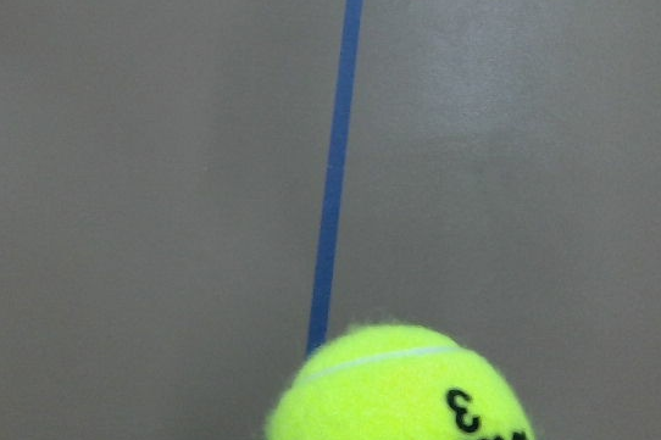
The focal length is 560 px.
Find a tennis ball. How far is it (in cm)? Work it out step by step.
Position in the image: (389, 388)
Opposite edges: (288, 389), (511, 389)
Apparent span = 511 - 288 = 223 px
Real span ~ 5.7 cm
Depth = focal length * real span / apparent span = 560 * 5.7 / 223 = 14.3 cm
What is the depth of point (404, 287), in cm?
31.8
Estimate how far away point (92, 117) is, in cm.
35.6
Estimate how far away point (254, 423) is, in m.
0.30
